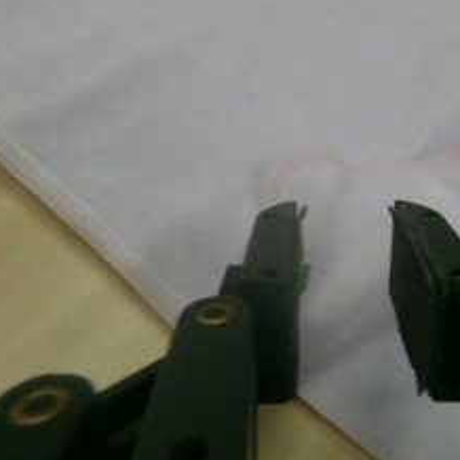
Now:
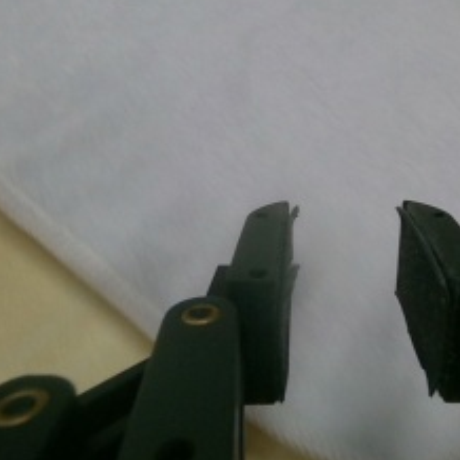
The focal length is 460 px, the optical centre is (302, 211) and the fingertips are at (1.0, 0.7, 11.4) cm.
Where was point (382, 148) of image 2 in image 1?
[406, 120]
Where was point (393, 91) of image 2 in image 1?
[417, 61]
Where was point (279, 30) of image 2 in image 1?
out of view
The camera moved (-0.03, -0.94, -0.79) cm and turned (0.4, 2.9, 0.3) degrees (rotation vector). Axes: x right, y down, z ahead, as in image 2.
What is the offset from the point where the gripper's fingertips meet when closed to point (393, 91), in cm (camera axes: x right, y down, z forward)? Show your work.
Match in image 1: (417, 61)
Lens distortion: small
Corrected for the turn = (417, 61) rotated by (-0.4, -2.9, -0.3) degrees = (392, 66)
Disparity in y = 66 - 91 = -25 px
Pixels from centre = 66 - 211 = -145 px
Depth = (focal length * move down - pixels from centre * move ahead) / disparity = (460 * (-0.94) - (-145) * (-0.79)) / (-25) = (-432.4 - 114.55) / (-25) = -546.95 / (-25) = 21.9 cm
Right of the camera = (x - centre x) * depth / focal length = (393 - 302) * 21.9 / 460 = 4.3 cm
Down from the camera = (y - centre y) * depth / focal length = (91 - 211) * 21.9 / 460 = -5.7 cm
From the fingertips = (right, down, depth) - fingertips = (4.3, -5.7, 21.9) - (1.0, 0.7, 11.4) = (3.3, -6.4, 10.5) cm
If I closed now, would that point be between the fingertips? no
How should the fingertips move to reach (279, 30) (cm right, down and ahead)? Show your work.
Match in image 1: out of view, so can't triangulate
Depth ≈ 21.4 cm
Right of the camera = (x - centre x) * depth / focal length = (279 - 302) * 21.4 / 460 = -1.1 cm
Down from the camera = (y - centre y) * depth / focal length = (30 - 211) * 21.4 / 460 = -8.4 cm
From the fingertips = (right, down, depth) - fingertips = (-1.1, -8.4, 21.4) - (1.0, 0.7, 11.4) = (-2.1, -9.1, 10.0) cm
If I closed now, would that point be between the fingertips? no
